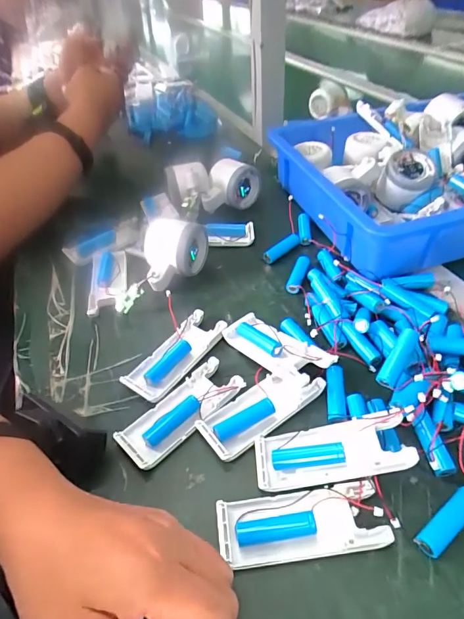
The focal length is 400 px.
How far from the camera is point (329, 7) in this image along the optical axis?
67.83 inches

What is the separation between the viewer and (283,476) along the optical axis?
11.23 inches

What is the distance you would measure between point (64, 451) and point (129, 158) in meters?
0.66

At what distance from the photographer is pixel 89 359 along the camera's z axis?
374 millimetres

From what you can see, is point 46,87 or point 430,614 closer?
point 430,614

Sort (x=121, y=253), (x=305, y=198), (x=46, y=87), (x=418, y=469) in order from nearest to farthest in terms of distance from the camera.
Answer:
1. (x=418, y=469)
2. (x=121, y=253)
3. (x=305, y=198)
4. (x=46, y=87)

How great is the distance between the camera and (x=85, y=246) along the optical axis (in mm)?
496

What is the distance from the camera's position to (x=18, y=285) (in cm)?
46.6

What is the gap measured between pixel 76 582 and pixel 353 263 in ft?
1.15

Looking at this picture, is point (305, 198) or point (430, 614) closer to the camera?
point (430, 614)

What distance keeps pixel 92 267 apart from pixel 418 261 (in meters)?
0.36

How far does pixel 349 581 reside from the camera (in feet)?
0.78

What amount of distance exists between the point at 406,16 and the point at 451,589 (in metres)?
1.45

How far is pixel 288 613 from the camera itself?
23.1 cm

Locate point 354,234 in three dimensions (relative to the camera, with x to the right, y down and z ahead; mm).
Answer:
(123, -75, 402)

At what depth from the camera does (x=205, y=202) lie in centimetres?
53.0

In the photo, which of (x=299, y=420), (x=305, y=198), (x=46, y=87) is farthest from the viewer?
(x=46, y=87)

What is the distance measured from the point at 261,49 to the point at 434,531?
2.136 feet

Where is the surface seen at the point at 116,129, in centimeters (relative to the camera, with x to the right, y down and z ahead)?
(-21.7, -33.6, 74.8)

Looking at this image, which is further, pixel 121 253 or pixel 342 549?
pixel 121 253

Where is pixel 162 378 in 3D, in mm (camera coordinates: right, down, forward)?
(-61, 61, 350)

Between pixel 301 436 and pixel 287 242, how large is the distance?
0.812ft

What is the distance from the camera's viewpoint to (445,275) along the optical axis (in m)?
0.42
